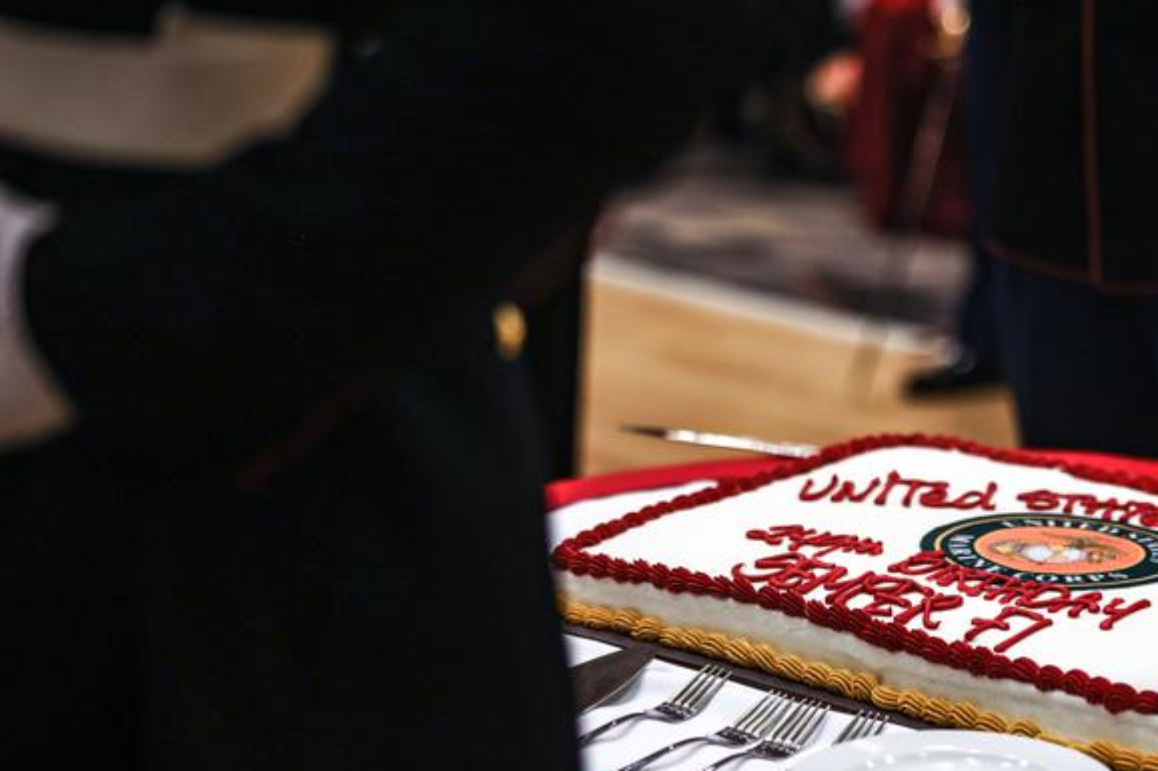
[request] Find which of the point at column 181, row 621 and the silver fork at column 718, row 737 lies farther from the camera.
[reply] The silver fork at column 718, row 737
[request] how much further back is the knife at column 724, row 441 compared to the point at column 836, row 553
[reply] 0.39m
[request] Need depth of the white frosted cake at column 1082, row 613 from the camera.
[reply] 1.86m
[request] In this picture, how far from the camera is the point at column 231, row 589?
[reply] 1.31m
[request] I'd like to know the distance between the knife at column 724, row 441 and the silver fork at column 718, row 737.
[reply] 0.59m
